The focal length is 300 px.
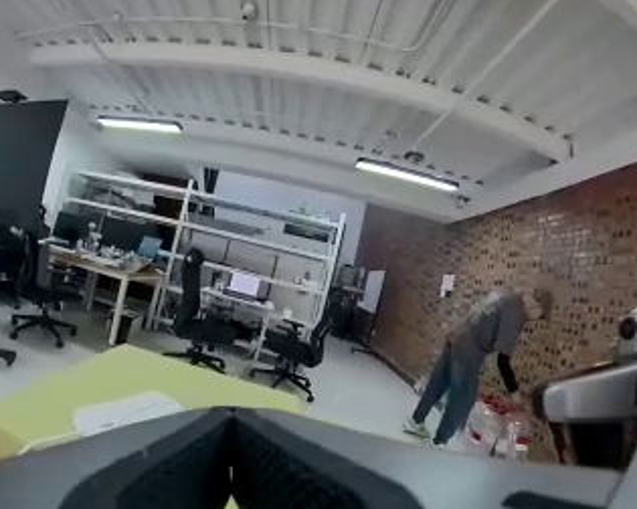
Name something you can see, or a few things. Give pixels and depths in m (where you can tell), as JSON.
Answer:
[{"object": "table", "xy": [65, 404], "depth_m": 0.400}, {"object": "person", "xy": [478, 362]}]

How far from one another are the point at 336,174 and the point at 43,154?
140.09 inches

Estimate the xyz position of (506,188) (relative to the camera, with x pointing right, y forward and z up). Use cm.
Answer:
(223.6, 354.1, 75.8)

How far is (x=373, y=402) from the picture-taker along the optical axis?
3184 mm

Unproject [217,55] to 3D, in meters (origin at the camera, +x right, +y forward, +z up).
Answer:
(-0.736, 2.174, 1.661)

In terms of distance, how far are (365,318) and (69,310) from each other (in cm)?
548.5

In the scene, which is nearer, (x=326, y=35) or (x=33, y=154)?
(x=33, y=154)

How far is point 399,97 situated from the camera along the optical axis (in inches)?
93.22

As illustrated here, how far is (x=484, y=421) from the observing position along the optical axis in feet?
7.566

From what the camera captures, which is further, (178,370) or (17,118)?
(17,118)

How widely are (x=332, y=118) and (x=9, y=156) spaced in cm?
302.0

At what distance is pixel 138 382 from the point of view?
62.3cm

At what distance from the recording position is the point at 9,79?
1798 millimetres

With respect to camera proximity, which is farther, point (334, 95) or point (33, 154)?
point (334, 95)

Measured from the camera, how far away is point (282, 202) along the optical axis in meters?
5.712

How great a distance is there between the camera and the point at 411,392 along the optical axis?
397.9cm

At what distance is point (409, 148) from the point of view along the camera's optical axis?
11.848ft

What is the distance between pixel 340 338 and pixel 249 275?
3.893 meters
